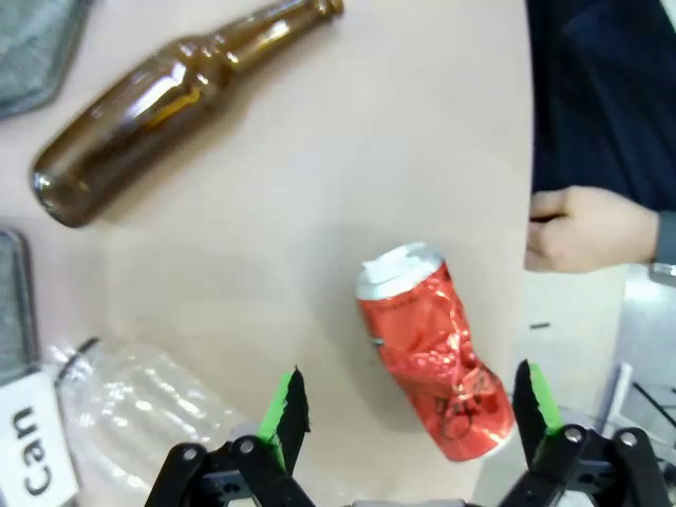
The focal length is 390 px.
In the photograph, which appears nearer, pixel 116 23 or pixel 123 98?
pixel 123 98

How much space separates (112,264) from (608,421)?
1.729 metres

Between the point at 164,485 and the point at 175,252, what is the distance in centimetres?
15.7

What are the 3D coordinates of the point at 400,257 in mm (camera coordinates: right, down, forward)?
(35, -4, 195)

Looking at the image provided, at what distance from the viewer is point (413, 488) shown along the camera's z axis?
24.1 centimetres

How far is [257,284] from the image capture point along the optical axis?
218mm

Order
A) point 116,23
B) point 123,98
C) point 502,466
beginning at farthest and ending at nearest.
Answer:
point 502,466, point 116,23, point 123,98

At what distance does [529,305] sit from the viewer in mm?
1144

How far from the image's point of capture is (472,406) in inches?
7.37

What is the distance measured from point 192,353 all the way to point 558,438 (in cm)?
19.9

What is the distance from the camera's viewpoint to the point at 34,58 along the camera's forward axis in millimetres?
153

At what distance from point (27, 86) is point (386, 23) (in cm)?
22.9

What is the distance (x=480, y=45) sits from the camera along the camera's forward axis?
214 mm

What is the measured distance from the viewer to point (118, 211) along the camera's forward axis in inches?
8.14

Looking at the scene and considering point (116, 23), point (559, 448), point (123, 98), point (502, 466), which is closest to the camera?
point (559, 448)

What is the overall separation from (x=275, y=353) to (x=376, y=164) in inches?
4.96

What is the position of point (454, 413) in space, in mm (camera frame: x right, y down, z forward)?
(64, 78, 186)

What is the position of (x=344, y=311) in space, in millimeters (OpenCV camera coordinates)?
(7, 27, 224)

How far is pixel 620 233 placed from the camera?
0.710ft

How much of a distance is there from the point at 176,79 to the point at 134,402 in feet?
0.639

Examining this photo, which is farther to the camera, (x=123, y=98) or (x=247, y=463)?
(x=123, y=98)

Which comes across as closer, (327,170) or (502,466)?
(327,170)

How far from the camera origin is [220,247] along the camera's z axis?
0.214 m
